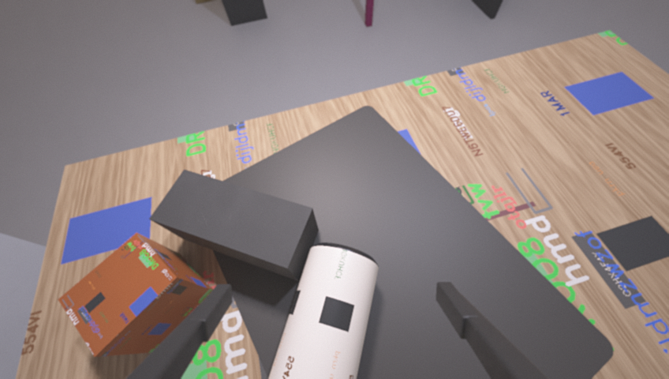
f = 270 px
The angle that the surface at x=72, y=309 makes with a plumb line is 90 deg.
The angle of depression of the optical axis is 61 deg.
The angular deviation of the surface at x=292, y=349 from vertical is 57 deg.
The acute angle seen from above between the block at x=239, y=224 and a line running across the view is 19 deg.
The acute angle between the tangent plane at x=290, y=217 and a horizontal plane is 0 deg.
